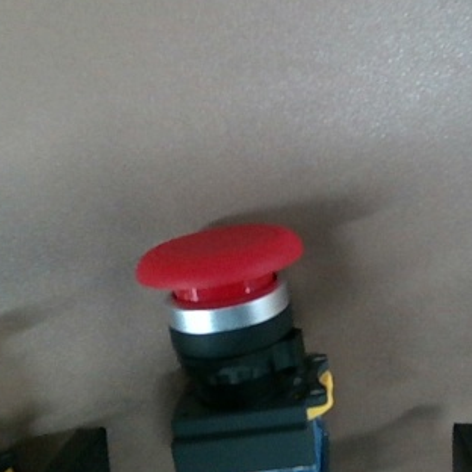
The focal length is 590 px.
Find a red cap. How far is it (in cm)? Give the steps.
Location: (227, 265)
Edges: (136, 276), (299, 258)
Span in pixels = sqrt((299 - 136)^2 + (276 - 258)^2) = 164 px
Real span ≈ 4.0 cm
Depth = focal length * real span / span in pixels = 590 * 4.0 / 164 = 14.4 cm
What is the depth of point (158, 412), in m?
0.173
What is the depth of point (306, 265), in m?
0.166
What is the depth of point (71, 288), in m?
0.167
